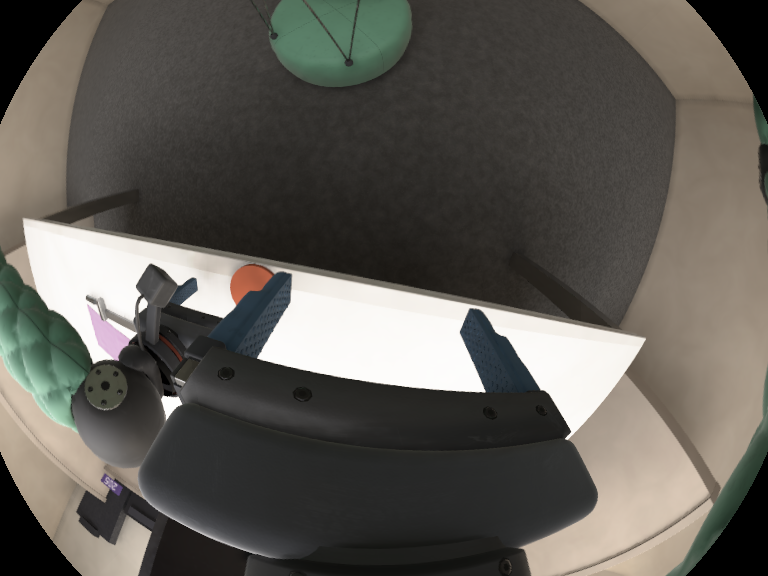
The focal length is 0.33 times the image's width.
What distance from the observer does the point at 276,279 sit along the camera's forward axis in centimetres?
12.9

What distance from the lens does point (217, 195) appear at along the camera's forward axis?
0.924m

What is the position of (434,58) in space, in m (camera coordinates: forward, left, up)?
(0.707, -0.206, 0.934)

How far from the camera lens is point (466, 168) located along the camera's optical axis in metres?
0.918

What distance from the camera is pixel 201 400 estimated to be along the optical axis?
43mm

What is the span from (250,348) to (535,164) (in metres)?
1.237

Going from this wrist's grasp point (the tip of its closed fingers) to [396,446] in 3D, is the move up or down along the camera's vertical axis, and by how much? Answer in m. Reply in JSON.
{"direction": "down", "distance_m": 0.024}

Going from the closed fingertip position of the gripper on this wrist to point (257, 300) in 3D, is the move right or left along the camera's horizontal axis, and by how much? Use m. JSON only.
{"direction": "left", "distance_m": 0.057}

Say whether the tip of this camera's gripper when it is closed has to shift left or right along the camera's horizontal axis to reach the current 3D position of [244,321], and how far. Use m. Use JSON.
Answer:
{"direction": "left", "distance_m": 0.055}

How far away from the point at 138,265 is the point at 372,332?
1.434 feet

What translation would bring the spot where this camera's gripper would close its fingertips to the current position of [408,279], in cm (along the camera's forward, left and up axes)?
(97.4, -11.2, 4.9)

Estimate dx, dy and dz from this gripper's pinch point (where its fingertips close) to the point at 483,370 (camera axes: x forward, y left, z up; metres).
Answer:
(-0.032, -0.054, -0.033)

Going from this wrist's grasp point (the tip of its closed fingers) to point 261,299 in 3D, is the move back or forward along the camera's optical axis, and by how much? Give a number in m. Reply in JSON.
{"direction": "back", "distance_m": 0.044}

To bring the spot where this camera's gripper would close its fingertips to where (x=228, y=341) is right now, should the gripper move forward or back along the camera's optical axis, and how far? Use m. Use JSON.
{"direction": "back", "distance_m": 0.074}

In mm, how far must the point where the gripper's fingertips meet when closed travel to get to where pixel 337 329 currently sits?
213

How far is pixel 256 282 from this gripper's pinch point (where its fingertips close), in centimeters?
23.1

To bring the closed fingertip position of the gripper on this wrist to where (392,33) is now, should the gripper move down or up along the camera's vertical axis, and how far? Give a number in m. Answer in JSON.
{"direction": "up", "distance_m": 0.837}

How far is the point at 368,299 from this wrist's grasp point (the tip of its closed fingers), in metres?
0.179

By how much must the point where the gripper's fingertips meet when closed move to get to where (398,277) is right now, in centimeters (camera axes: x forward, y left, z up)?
(96.9, -6.7, 5.7)

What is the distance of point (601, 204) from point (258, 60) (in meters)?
1.827
